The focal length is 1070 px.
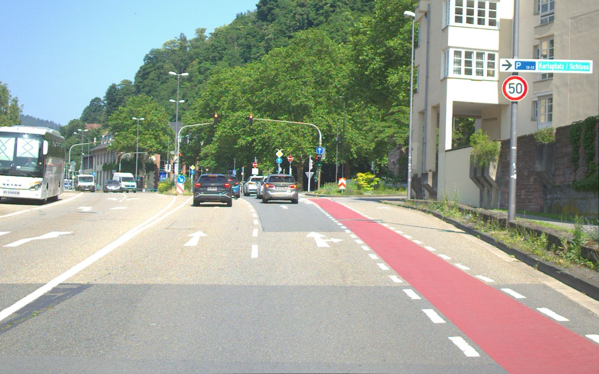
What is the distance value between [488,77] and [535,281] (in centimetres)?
4208

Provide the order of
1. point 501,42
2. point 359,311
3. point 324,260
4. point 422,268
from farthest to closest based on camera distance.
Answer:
1. point 501,42
2. point 324,260
3. point 422,268
4. point 359,311

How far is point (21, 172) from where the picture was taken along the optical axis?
46936 millimetres

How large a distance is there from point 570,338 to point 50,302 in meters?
5.70

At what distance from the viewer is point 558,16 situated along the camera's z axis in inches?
2022

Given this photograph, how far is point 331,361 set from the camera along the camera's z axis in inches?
341

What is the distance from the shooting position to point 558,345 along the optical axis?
9.29 meters

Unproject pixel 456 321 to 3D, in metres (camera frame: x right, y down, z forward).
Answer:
(1.64, 1.41, 11.01)

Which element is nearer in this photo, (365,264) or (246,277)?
(246,277)

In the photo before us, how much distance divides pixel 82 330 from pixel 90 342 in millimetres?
738

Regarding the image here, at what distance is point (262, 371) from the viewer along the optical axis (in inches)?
323

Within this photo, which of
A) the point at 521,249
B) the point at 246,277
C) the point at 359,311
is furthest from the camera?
the point at 521,249

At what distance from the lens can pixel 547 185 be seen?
40.1 m

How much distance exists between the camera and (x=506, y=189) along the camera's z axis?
1805 inches

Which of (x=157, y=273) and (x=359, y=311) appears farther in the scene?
(x=157, y=273)

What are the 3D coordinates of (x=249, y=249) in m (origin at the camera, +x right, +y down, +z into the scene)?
(-0.93, 1.27, 20.61)

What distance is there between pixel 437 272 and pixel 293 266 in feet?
7.81

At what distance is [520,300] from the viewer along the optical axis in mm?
12655

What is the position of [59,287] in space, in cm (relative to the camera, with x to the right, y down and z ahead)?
(-306, 133, 1371)

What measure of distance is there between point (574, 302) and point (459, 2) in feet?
149

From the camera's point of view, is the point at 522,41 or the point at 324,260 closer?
the point at 324,260

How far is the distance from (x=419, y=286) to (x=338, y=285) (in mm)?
1082

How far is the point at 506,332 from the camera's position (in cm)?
1019
